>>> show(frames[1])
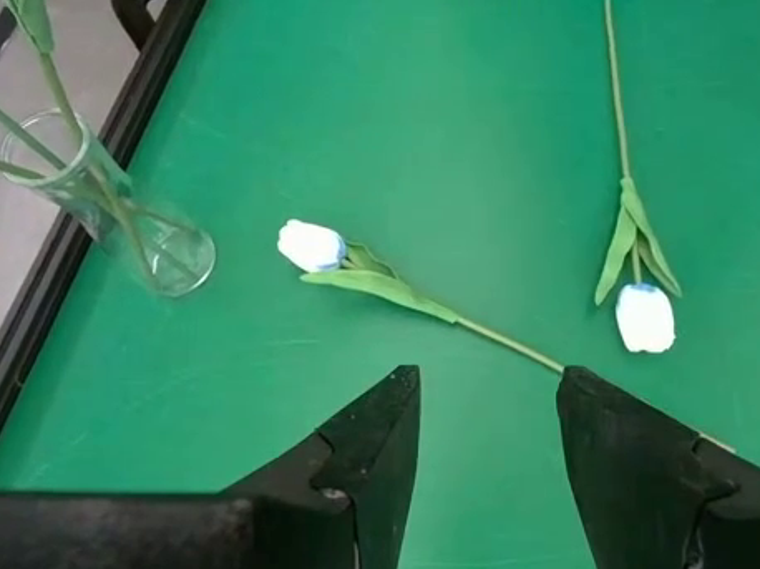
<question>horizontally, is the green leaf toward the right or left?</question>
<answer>Right</answer>
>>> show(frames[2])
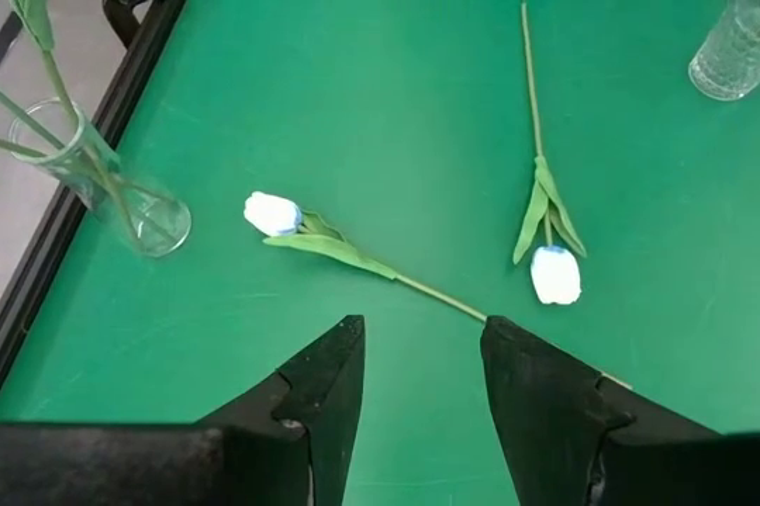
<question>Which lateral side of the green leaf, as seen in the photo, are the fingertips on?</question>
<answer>Left</answer>
